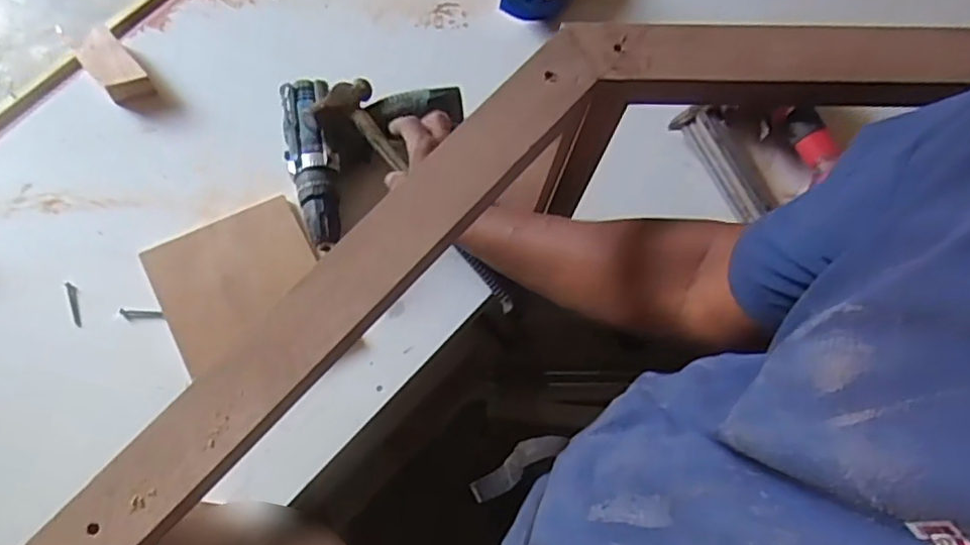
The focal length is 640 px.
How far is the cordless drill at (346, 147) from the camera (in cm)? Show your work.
Opposite edges: (282, 118), (462, 118)
True size ≈ 19.8 cm
Apparent size = 462 - 282 = 180 px
Depth = focal length · true size / apparent size = 640 · 19.8 / 180 = 70.4 cm
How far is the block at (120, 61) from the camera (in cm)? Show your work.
Opposite edges: (85, 35), (147, 99)
True size ≈ 10.4 cm
Apparent size = √((147 - 85)² + (99 - 35)²) = 89 px
Depth = focal length · true size / apparent size = 640 · 10.4 / 89 = 74.8 cm
